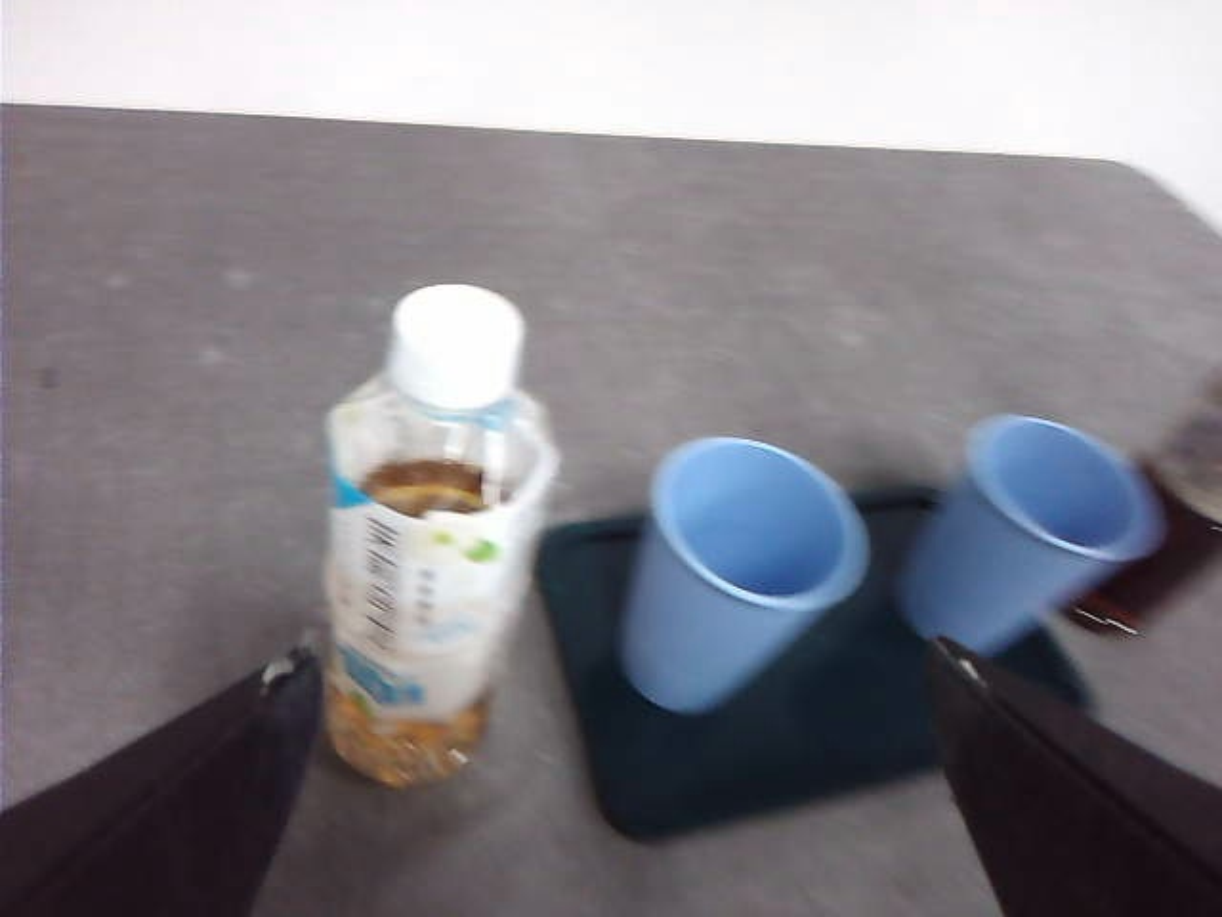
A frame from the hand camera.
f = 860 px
[request] I'm curious how wide the bottle seen at (443,453) is. Tell me briefly.
[reply] The true width of the bottle seen at (443,453) is 5.8 cm.
[request] what depth is the bottle seen at (443,453) at
Tell me briefly.
[reply] The estimated depth of the bottle seen at (443,453) from the camera is 23.3 cm.
